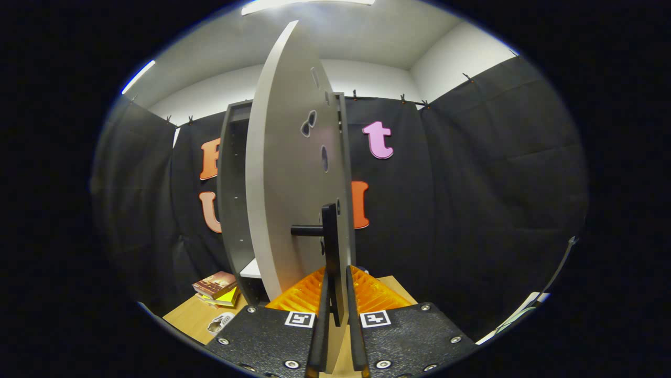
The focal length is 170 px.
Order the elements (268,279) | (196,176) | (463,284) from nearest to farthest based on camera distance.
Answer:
(268,279), (463,284), (196,176)

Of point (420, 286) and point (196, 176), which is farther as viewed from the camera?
point (420, 286)

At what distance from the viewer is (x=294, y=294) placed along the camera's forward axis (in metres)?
0.089

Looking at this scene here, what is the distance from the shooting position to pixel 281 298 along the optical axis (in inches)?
3.26

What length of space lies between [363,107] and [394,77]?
1.068 meters

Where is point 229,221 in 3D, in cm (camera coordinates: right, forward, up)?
(-32.0, 42.1, -8.6)

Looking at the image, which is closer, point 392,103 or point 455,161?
point 455,161

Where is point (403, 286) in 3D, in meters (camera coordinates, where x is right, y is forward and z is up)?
(0.411, 0.919, -0.675)

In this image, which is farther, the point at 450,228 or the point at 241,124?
the point at 450,228

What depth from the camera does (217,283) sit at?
53.1 cm

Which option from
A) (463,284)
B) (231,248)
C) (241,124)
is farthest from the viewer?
(463,284)

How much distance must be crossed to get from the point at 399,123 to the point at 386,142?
0.627 feet

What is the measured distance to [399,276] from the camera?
91.9 cm

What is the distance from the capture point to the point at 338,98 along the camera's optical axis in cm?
41.5

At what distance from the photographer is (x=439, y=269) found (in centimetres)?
86.7

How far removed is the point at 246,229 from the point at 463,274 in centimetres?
111.8

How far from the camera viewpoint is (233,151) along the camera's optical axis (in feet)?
1.478

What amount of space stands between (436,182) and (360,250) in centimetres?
64.8

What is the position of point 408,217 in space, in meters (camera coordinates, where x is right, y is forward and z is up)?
(0.394, 0.930, -0.140)

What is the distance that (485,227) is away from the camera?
62.3 centimetres

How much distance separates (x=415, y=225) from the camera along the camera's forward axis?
92.9 cm

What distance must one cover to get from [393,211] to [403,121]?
2.132 ft

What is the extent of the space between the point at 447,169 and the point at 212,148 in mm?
1426
